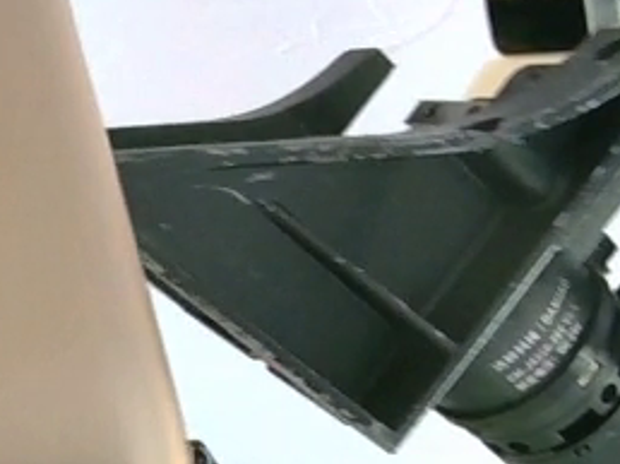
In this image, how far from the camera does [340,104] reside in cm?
30.1

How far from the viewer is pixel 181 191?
181 mm

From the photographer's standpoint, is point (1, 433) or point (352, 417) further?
point (352, 417)

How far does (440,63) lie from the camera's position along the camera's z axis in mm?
532

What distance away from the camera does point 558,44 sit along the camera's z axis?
27.9 centimetres

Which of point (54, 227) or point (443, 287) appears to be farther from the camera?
point (443, 287)

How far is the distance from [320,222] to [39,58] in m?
0.104

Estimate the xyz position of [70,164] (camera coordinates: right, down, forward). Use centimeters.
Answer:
(-2.1, -0.6, 8.3)

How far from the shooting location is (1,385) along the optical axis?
6.6cm

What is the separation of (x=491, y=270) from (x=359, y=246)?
1.11 inches

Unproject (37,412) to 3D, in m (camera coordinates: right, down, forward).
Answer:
(-0.020, 0.013, 0.065)

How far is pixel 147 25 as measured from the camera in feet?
1.658

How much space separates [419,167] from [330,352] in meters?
0.041

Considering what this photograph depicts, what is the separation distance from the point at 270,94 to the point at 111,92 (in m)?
0.089

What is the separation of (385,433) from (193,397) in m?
0.531

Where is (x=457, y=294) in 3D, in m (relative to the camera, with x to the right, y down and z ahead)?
(0.030, 0.013, 0.202)

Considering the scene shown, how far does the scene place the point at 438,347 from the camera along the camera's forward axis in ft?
0.644

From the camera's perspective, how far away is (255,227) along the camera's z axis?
187mm

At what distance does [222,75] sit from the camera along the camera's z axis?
1.733 feet

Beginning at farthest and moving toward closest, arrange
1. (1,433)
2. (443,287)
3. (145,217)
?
(443,287) → (145,217) → (1,433)

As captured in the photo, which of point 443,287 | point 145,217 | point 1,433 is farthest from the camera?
point 443,287

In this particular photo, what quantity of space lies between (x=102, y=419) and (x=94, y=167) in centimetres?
2.7
